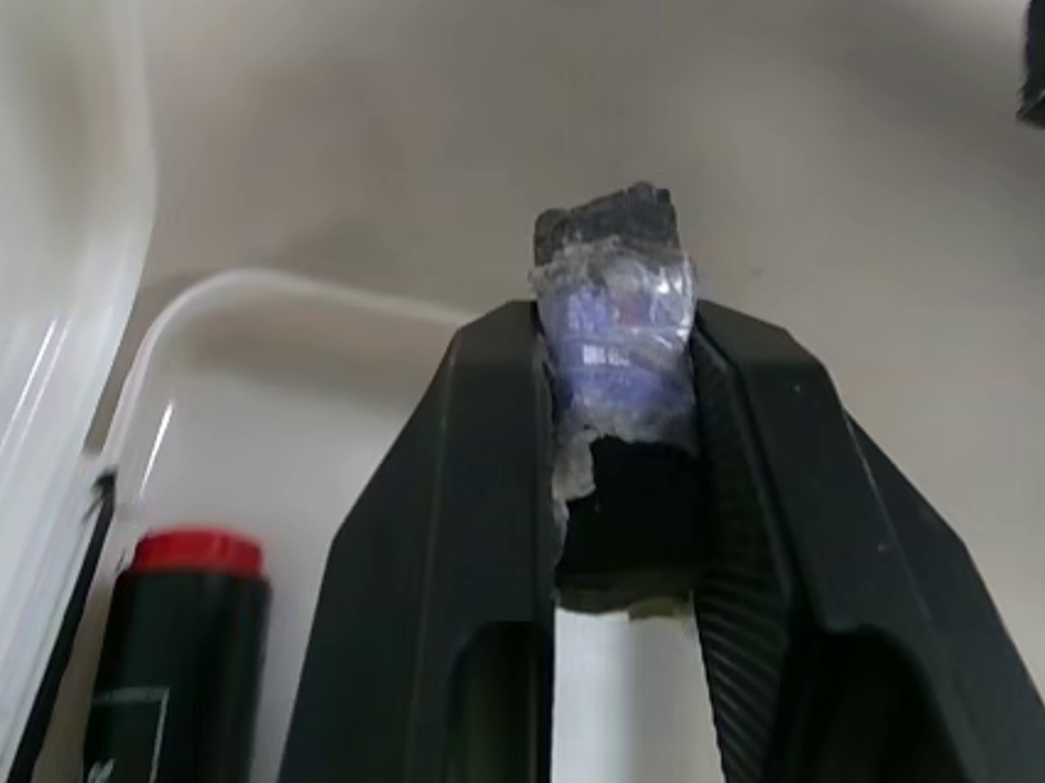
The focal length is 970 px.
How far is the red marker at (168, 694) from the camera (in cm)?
11.4
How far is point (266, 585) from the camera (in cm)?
12.4
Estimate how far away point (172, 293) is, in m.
0.141
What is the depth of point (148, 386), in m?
0.133
